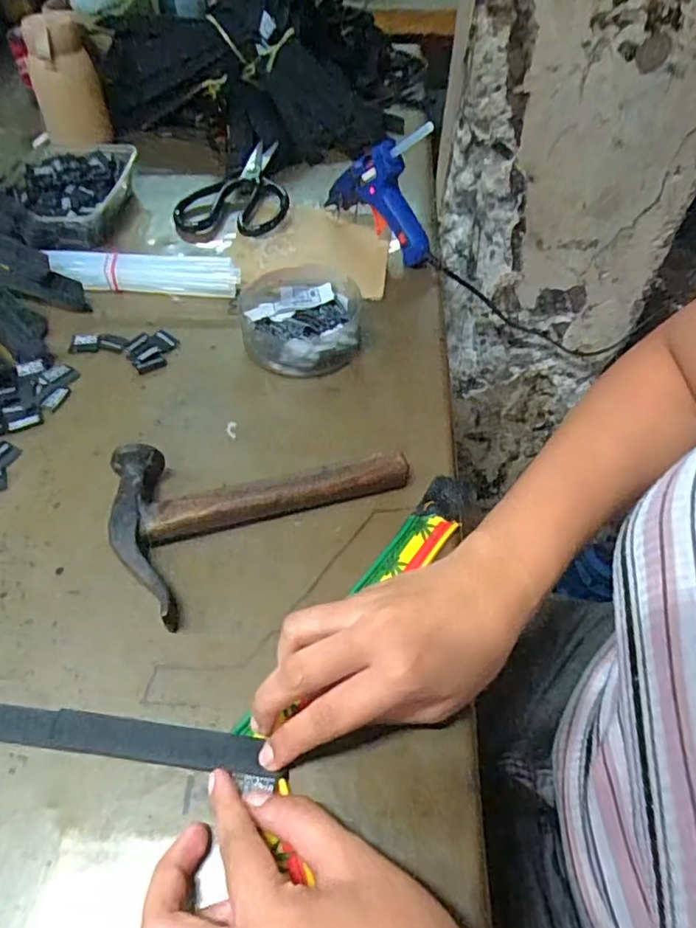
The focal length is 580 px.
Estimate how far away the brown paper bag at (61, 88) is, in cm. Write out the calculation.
Opposite edges: (43, 10), (88, 148)
True size: about 18.2 cm
Size in the image = sqrt((88 - 43)^2 + (148 - 10)^2) = 145 px
Distance from the camera = focal length * true size / size in the image = 580 * 18.2 / 145 = 72.8 cm
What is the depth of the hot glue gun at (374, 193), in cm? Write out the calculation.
Opposite edges: (420, 126), (420, 267)
True size: about 13.4 cm
Size in the image = 267 - 126 = 141 px
Distance from the camera = focal length * true size / size in the image = 580 * 13.4 / 141 = 55.1 cm
